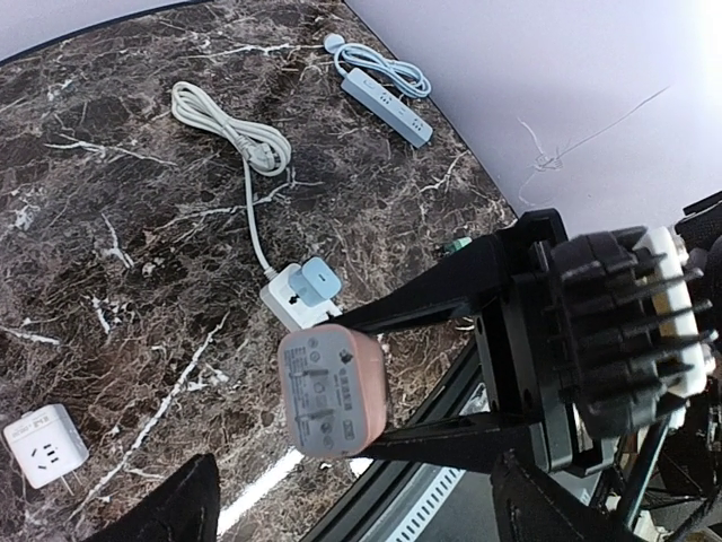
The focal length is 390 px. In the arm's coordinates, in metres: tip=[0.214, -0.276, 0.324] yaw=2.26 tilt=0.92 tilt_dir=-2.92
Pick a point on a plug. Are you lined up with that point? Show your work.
Plug: pixel (46, 445)
Going straight down, the gripper lands at: (199, 427)
Gap right in the image ≈ -0.141 m
Gap up in the image ≈ -0.030 m
Image right, in the arm's axes = (cos(yaw), sin(yaw)) = (cos(2.26), sin(2.26)) = (-0.636, 0.772)
Image up, in the arm's axes = (-sin(yaw), cos(yaw)) = (-0.772, -0.636)
Move = gap right × image right + gap up × image up = -0.141 × (-0.636, 0.772) + (-0.030) × (-0.772, -0.636) = (0.113, -0.090) m
New position = tip + move = (0.214, -0.276) + (0.113, -0.090) = (0.327, -0.366) m
Length of the move = √(0.113² + (-0.090)²) = 0.144 m
Lined up (within 0.02 m)? 0.144 ≥ 0.02, so no
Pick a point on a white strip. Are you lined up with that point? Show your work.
White strip: pixel (287, 463)
Going straight down, the gripper lands at: (199, 427)
Gap right in the image ≈ 0.095 m
Gap up in the image ≈ -0.036 m
Image right, in the arm's axes = (cos(yaw), sin(yaw)) = (cos(2.26), sin(2.26)) = (-0.636, 0.772)
Image up, in the arm's axes = (-sin(yaw), cos(yaw)) = (-0.772, -0.636)
Move = gap right × image right + gap up × image up = 0.095 × (-0.636, 0.772) + (-0.036) × (-0.772, -0.636) = (-0.033, 0.096) m
New position = tip + move = (0.214, -0.276) + (-0.033, 0.096) = (0.181, -0.180) m
Length of the move = √((-0.033)² + 0.096²) = 0.102 m
Lined up (within 0.02 m)? 0.102 ≥ 0.02, so no
